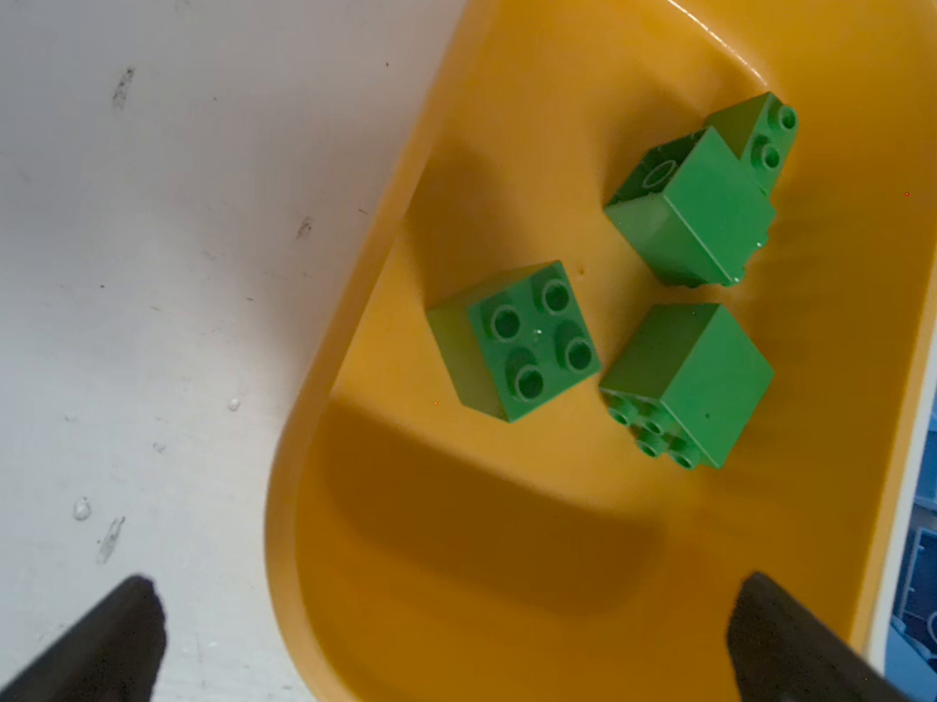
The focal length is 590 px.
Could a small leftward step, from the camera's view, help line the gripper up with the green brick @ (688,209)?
no

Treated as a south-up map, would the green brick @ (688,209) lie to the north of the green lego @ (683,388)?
no

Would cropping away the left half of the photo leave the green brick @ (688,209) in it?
yes

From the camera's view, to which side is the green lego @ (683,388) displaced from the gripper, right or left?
right

